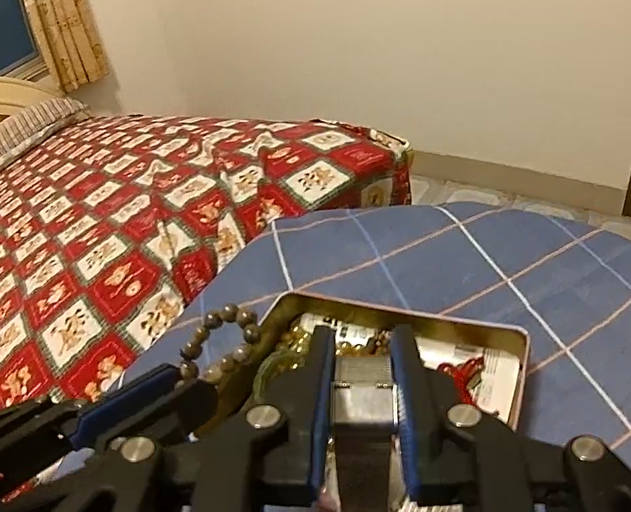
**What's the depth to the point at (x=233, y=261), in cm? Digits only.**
44.6

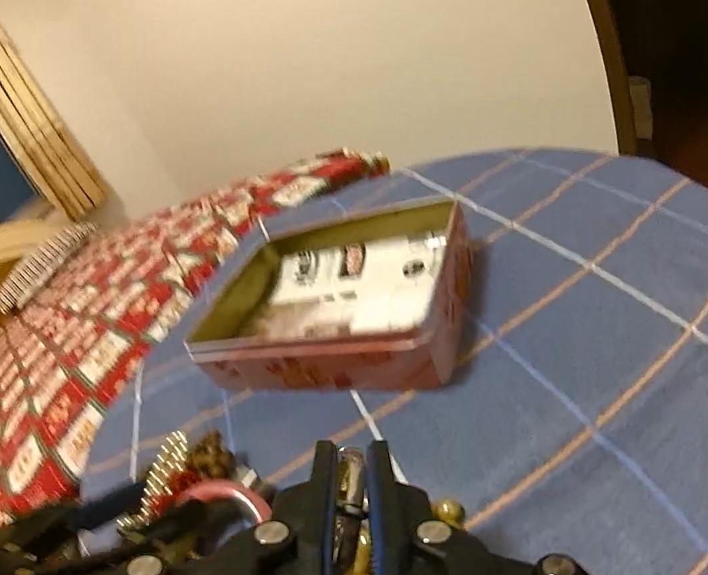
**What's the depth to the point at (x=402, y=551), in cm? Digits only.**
6.8

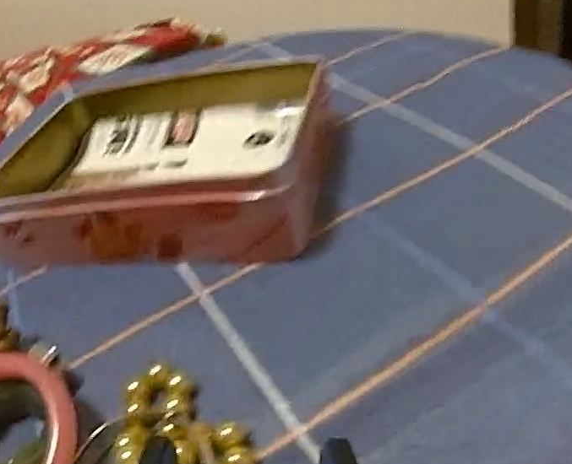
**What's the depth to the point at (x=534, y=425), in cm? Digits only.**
15.1

